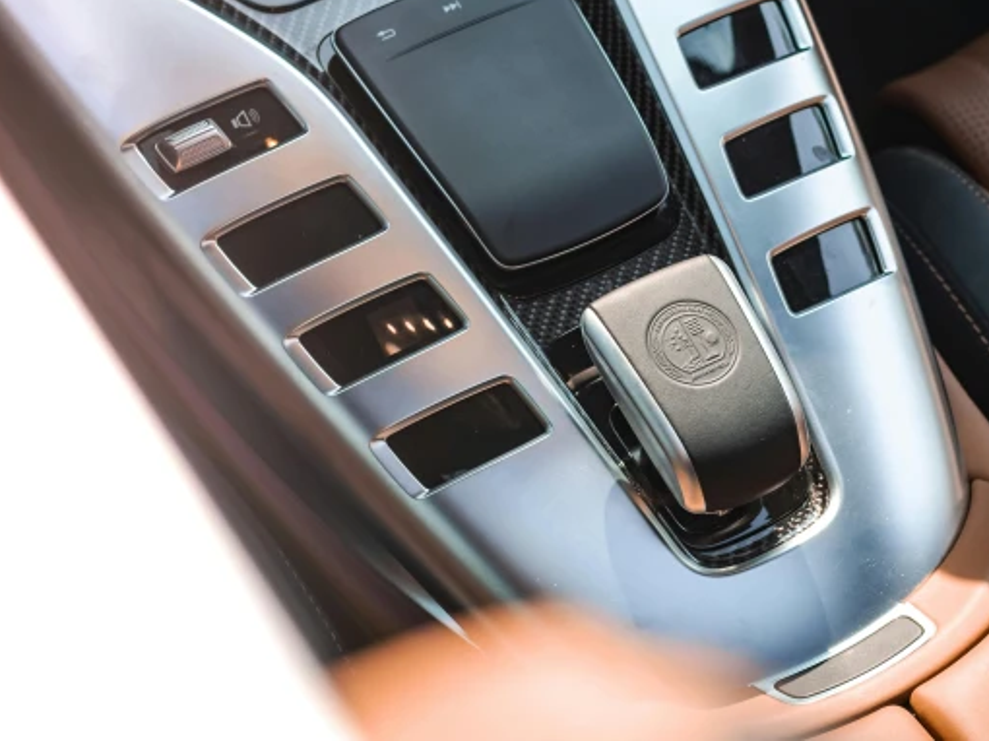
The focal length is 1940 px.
**Roughly how long would you say the gear shift lever is?**
Approximately 8.2 cm.

**Let me know the length of the silver trim insert at (848, 644).**
Approximately 5.9 cm.

**Width across the gear shift lever, please.**
That'd be about 5.4 cm.

**how wide the switch row at (359, 319) is?**
It measures about 5.2 cm.

